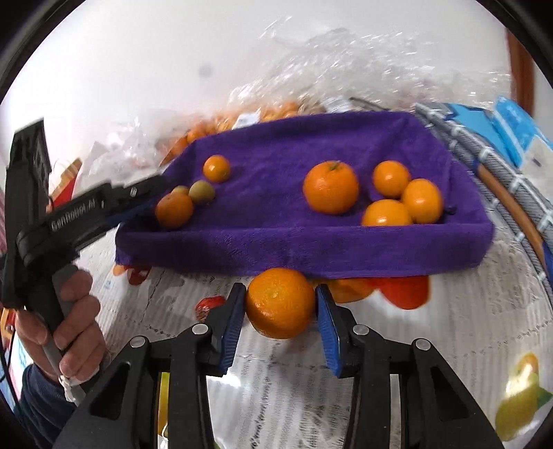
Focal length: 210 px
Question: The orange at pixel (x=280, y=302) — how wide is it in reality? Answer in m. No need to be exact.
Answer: Around 0.04 meters across.

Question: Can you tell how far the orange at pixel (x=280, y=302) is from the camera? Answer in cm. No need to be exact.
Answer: Roughly 10 centimeters.

